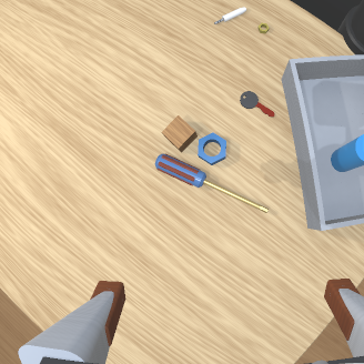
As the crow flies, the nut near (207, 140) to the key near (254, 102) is 7.7 cm.
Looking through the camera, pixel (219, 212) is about 39.2 cm away.
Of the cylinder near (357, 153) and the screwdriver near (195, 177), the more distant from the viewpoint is the screwdriver.
